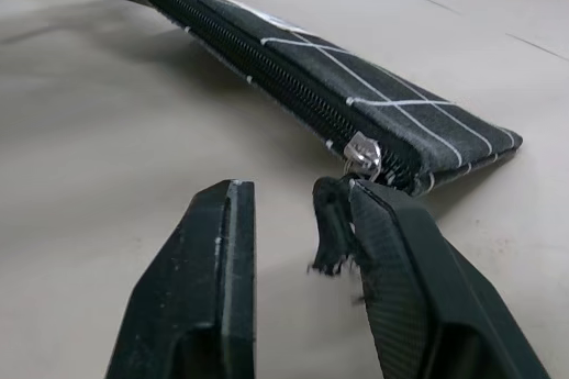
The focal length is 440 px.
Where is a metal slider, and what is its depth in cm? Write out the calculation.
Position in the image: (363, 156)
Opposite edges: (345, 149), (380, 160)
Size in the image = sqrt((380 - 345)^2 + (160 - 149)^2) = 37 px
Physical size: about 1.1 cm
Distance from the camera = focal length * physical size / size in the image = 440 * 1.1 / 37 = 13.1 cm
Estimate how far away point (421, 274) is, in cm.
6.2
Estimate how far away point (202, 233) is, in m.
0.071
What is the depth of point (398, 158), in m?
0.120
